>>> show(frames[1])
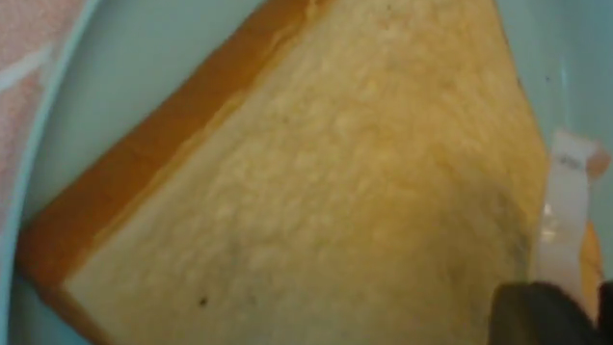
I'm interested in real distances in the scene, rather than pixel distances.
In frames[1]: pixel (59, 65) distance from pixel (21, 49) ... 14 millimeters
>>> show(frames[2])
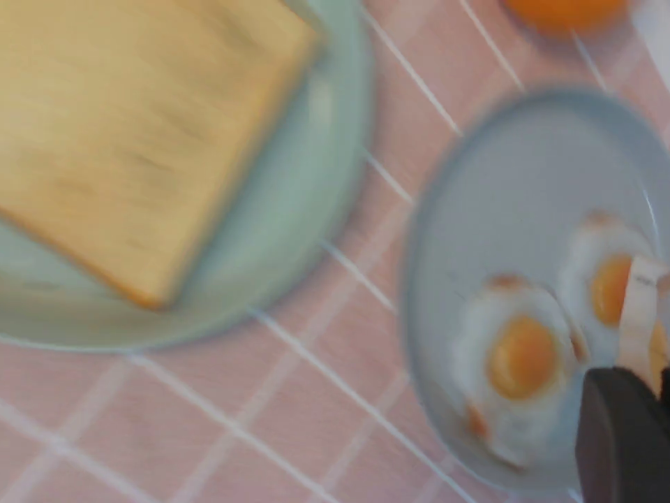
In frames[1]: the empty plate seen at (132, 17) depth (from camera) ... 157 millimeters
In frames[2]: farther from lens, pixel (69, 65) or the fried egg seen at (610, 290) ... the fried egg seen at (610, 290)
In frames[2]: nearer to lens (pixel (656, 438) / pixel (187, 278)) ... pixel (656, 438)
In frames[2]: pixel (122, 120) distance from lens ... 183 millimeters
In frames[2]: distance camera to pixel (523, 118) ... 294 millimeters
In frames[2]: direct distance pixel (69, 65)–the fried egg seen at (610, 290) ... 271 millimeters
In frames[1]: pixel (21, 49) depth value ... 149 millimeters
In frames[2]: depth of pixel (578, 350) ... 322 millimeters
